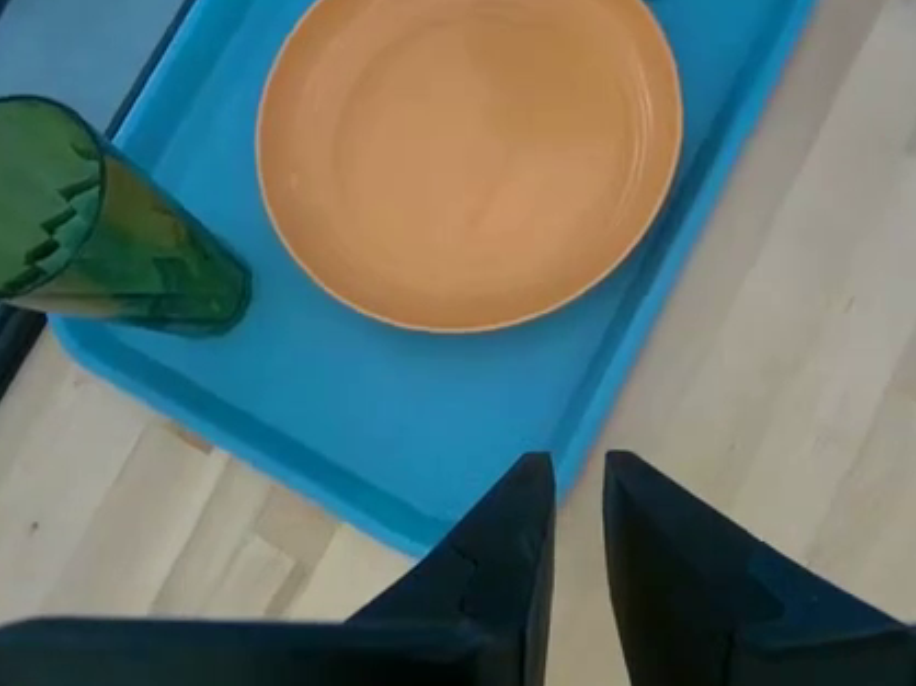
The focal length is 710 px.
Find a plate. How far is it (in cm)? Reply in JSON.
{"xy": [467, 115], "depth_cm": 43.4}
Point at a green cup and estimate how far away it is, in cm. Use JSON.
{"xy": [5, 229], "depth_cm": 32.9}
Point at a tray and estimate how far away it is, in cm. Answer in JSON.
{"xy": [384, 415], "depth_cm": 41.9}
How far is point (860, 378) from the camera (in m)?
0.391
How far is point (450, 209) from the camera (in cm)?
42.7
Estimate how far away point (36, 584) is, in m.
0.432
